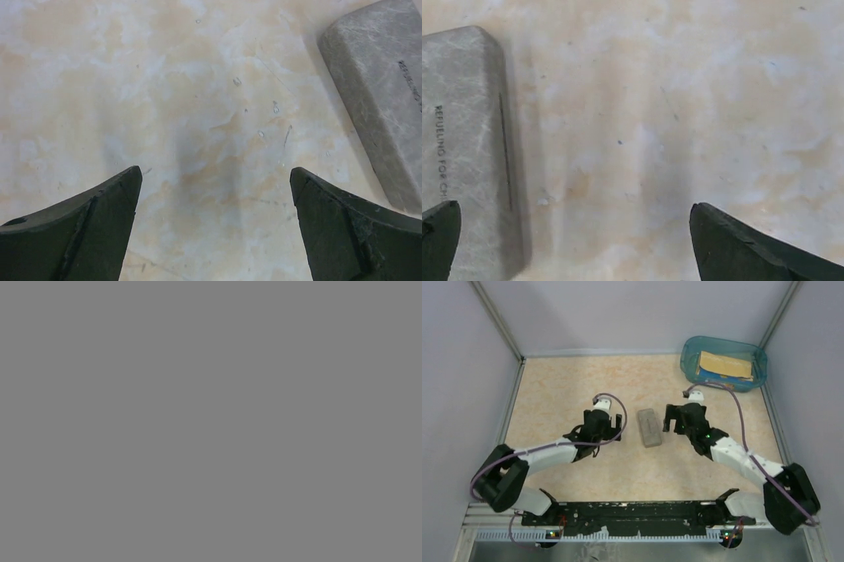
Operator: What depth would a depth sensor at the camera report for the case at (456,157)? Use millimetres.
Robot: 232 mm
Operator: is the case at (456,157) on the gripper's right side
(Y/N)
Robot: N
